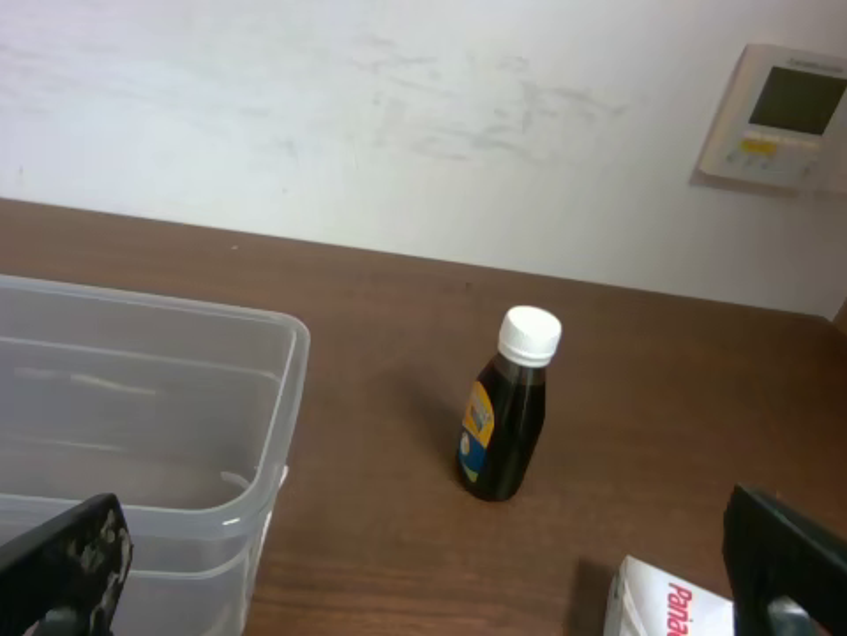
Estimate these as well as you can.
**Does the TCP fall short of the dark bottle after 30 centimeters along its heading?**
No.

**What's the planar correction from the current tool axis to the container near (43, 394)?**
Left: 19.0 centimeters; down: 8.9 centimeters.

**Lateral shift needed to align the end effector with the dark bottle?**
Right: 5.3 centimeters.

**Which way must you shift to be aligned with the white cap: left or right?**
Right.

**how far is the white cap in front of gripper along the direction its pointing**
19.4 centimeters.

